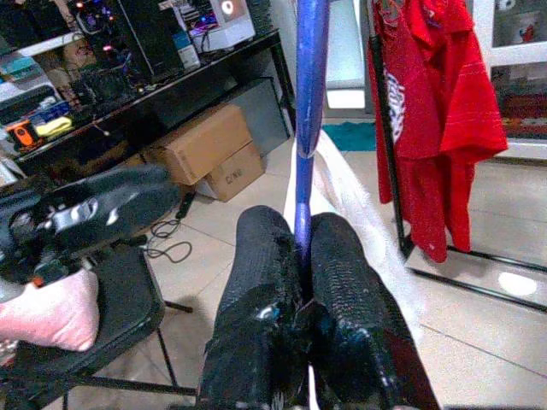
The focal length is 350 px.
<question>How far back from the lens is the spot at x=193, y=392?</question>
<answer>Approximately 91.8 cm.</answer>
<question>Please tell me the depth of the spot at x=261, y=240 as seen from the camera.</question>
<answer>Approximately 7.8 cm.</answer>
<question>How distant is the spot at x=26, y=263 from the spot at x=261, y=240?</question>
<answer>Approximately 15.6 cm.</answer>
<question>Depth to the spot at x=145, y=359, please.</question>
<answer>Approximately 117.7 cm.</answer>
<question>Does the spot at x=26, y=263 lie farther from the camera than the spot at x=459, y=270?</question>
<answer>No.</answer>
